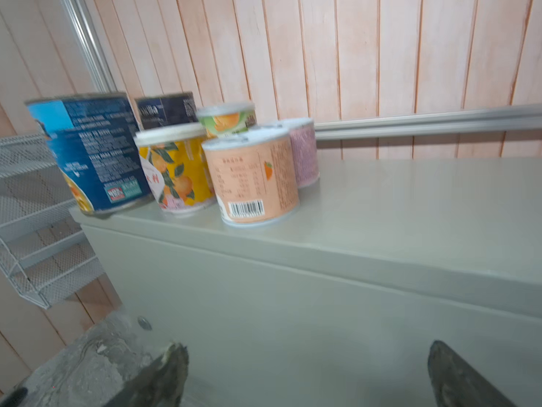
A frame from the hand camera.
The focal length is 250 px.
Q: Q: how far are the fingertips from the pink can? No need to be exact.
A: 20cm.
